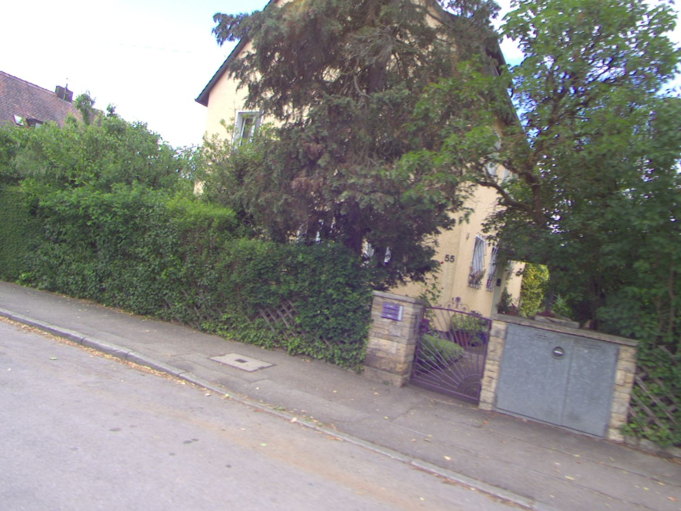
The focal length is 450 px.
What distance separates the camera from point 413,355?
637cm

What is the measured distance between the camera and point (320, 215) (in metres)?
7.80

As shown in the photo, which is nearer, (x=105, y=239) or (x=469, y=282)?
(x=105, y=239)

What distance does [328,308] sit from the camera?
675 centimetres

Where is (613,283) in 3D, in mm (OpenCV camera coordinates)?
(3554, 346, 5779)

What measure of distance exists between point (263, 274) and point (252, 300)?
1.59 feet

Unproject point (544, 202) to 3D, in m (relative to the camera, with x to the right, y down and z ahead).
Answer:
(3.22, -0.80, 7.09)

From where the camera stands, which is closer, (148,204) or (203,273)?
(203,273)

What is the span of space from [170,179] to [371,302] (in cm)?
495

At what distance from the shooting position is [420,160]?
16.3 feet

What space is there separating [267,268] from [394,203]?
243 cm

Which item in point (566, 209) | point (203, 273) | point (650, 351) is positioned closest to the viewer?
point (650, 351)

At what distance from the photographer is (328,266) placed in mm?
6671

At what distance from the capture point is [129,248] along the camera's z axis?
871 cm

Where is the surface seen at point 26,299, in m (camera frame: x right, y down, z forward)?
(-6.15, 0.84, 9.13)

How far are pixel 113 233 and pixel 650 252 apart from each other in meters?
8.74

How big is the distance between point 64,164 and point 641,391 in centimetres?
1111

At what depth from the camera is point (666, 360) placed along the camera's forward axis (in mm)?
4719

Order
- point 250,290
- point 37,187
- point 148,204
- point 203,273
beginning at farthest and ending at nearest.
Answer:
point 37,187 → point 148,204 → point 203,273 → point 250,290

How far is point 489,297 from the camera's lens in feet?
46.8

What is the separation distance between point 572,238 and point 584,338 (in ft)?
4.13

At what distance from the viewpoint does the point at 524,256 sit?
5.86 m

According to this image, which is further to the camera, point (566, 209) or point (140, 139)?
point (140, 139)
